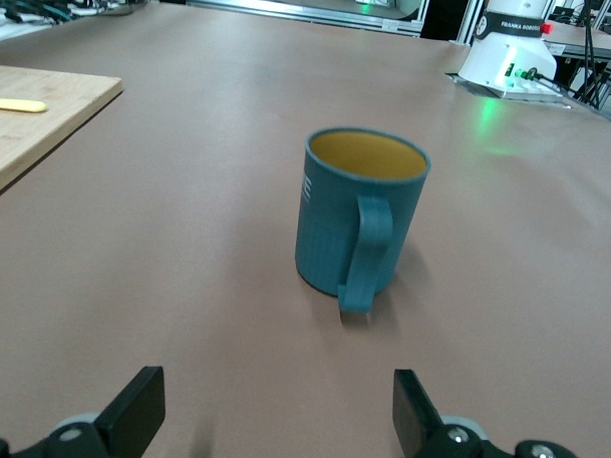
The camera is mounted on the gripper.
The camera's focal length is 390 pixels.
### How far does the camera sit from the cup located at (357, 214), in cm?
I'd estimate 22.8 cm.

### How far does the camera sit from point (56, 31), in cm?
I'd estimate 83.4 cm.

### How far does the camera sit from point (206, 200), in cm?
I'd estimate 34.9 cm.

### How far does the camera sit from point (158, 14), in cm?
I'd estimate 119.2 cm.

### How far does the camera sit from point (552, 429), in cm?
I'd estimate 20.6 cm.

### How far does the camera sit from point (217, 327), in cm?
I'd estimate 23.5 cm.

